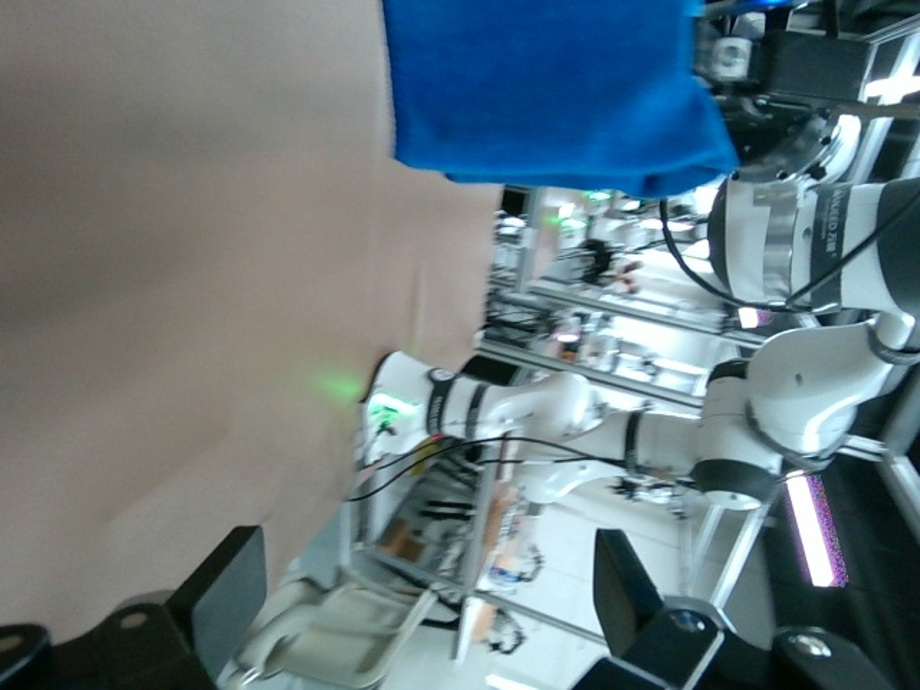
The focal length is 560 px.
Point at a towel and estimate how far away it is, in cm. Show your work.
Position in the image: (577, 94)
Edges: (393, 99), (712, 99)
Span in the image = 712 - 393 = 319 px
Physical span ~ 14.0 cm
Distance = focal length * physical span / span in the image = 560 * 14.0 / 319 = 24.6 cm
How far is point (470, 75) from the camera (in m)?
0.245
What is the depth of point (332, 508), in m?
1.003
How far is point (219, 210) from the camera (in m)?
0.561
